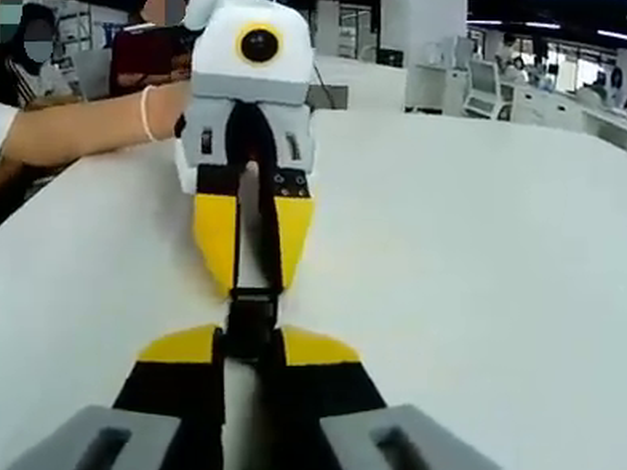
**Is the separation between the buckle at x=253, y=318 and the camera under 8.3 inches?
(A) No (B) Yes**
B

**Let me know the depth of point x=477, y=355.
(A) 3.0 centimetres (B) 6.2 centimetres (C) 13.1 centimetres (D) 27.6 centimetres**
C

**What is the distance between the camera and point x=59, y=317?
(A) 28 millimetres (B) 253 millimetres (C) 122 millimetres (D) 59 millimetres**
C

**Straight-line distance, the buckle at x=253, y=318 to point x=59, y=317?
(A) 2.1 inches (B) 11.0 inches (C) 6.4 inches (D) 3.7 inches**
D

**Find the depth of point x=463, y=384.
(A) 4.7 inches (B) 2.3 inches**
A

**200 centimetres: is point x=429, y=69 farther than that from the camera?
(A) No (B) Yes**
B

